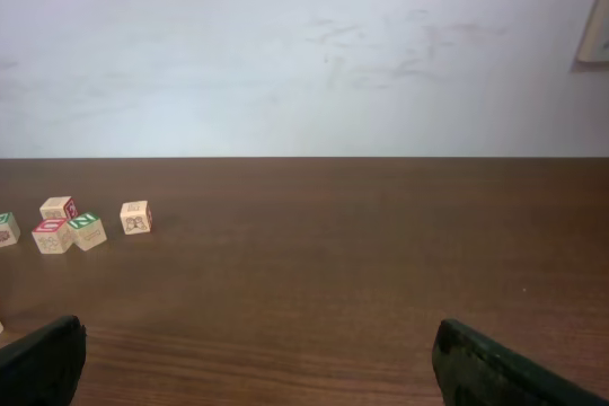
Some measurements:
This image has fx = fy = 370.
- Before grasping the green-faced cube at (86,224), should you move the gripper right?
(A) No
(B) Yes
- (A) No
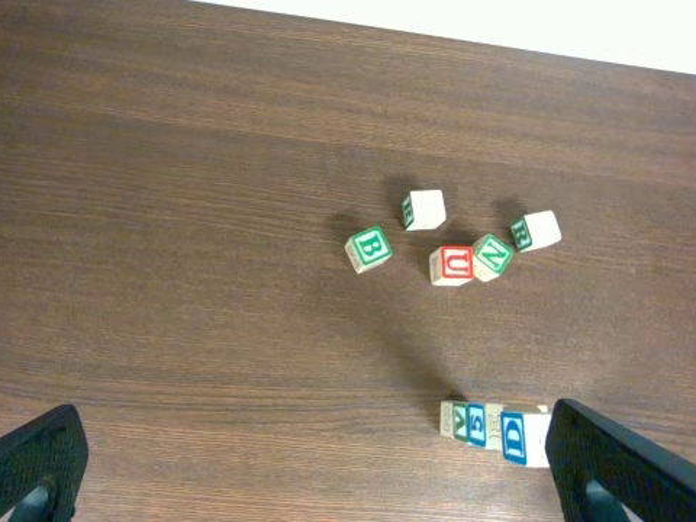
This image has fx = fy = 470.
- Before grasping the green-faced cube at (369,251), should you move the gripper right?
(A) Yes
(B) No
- (A) Yes
